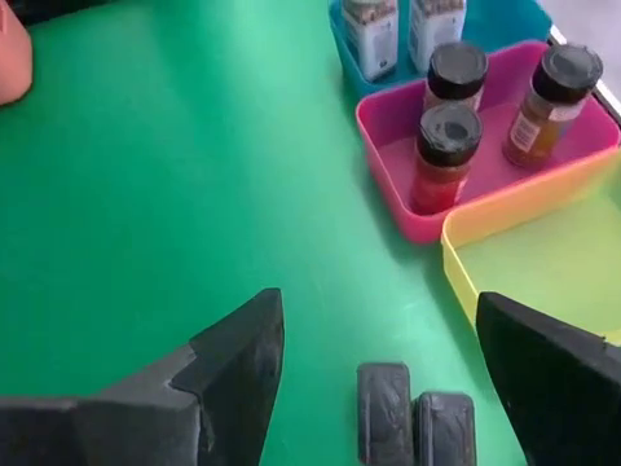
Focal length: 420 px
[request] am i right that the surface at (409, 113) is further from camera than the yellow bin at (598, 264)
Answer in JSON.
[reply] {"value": true}
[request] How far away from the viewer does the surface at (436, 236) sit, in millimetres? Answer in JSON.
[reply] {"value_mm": 344}
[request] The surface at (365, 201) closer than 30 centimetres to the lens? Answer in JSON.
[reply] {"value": false}
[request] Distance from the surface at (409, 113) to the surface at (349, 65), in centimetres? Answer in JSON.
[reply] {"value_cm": 7.7}
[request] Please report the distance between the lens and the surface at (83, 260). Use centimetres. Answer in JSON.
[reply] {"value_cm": 41.4}
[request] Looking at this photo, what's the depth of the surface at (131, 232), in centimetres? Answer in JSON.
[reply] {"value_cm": 41.9}
